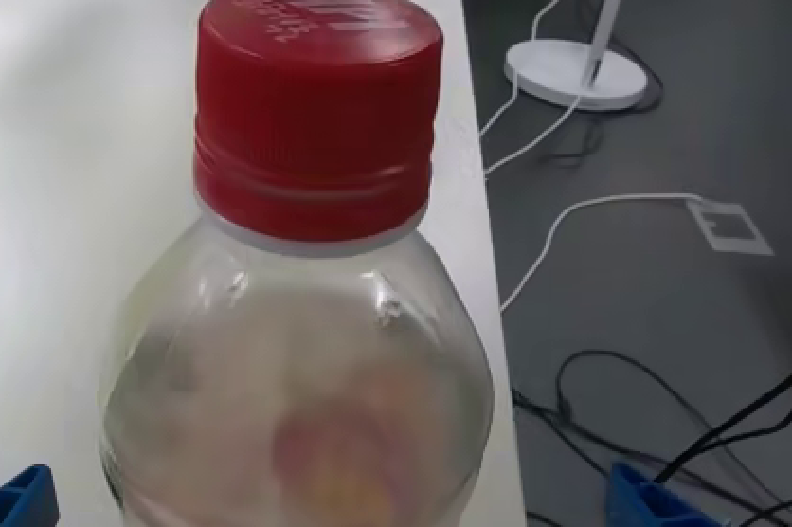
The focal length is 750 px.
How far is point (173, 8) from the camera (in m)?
0.682
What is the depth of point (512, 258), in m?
1.677
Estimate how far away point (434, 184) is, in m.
0.466
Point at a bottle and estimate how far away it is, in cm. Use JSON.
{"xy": [294, 440], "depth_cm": 10.2}
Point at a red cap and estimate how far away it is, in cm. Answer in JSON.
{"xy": [294, 110], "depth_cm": 8.2}
